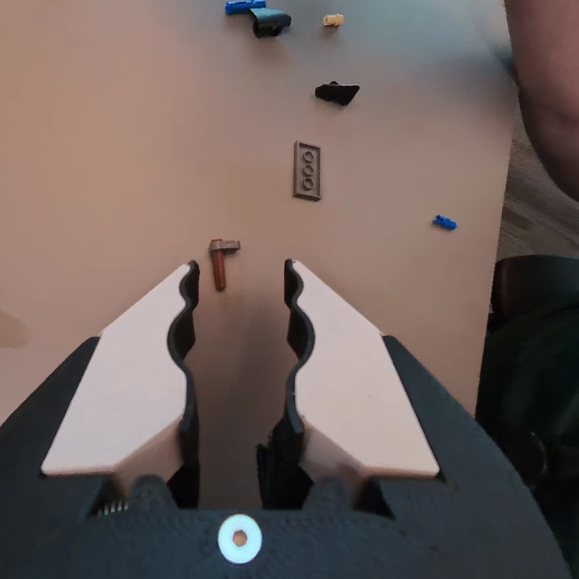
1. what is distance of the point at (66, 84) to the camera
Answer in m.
about 0.150 metres
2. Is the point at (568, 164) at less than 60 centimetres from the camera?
yes
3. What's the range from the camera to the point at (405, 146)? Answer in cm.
about 23.6 centimetres
